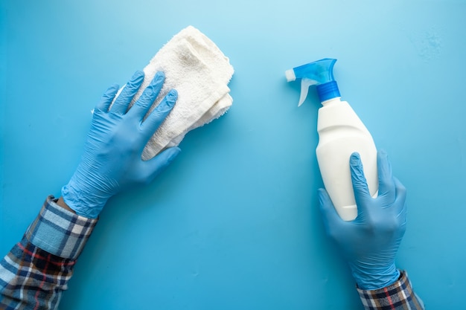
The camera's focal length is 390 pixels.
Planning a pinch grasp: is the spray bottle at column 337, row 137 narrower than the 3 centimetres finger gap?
nope
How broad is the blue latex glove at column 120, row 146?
12.3 centimetres
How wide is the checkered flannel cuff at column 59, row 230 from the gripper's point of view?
8.7 centimetres
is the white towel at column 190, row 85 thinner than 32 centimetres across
yep
